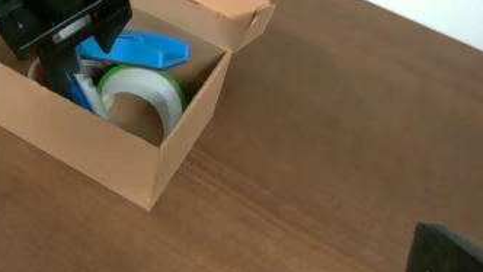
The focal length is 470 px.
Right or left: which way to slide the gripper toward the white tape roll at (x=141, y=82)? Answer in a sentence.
From the hand's current position, the white tape roll at (x=141, y=82) is to the left.
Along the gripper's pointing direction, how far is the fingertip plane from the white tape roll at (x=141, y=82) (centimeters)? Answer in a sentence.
For the fingertips to be even with the white tape roll at (x=141, y=82), the arm must advance 34.0 centimeters.
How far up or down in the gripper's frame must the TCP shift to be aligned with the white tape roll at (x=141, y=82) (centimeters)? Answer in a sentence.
The up/down offset of the white tape roll at (x=141, y=82) from the tool axis, in the end effector's frame, is 12.7 centimeters down.
